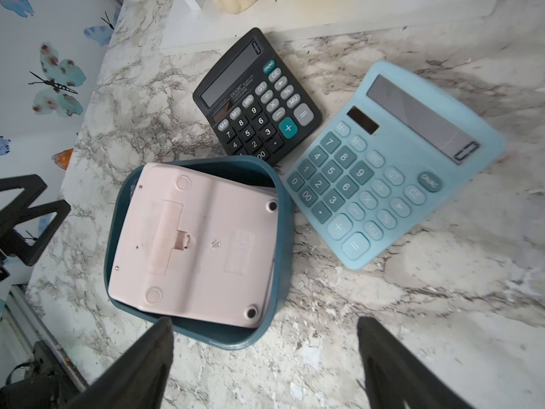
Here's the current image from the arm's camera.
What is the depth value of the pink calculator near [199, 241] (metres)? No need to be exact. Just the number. 0.19
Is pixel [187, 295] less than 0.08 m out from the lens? No
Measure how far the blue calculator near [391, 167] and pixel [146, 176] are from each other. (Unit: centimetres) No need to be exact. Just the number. 21
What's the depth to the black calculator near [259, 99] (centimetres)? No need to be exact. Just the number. 28
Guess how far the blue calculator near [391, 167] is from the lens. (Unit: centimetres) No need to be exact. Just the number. 21
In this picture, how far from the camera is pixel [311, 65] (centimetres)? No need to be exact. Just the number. 29
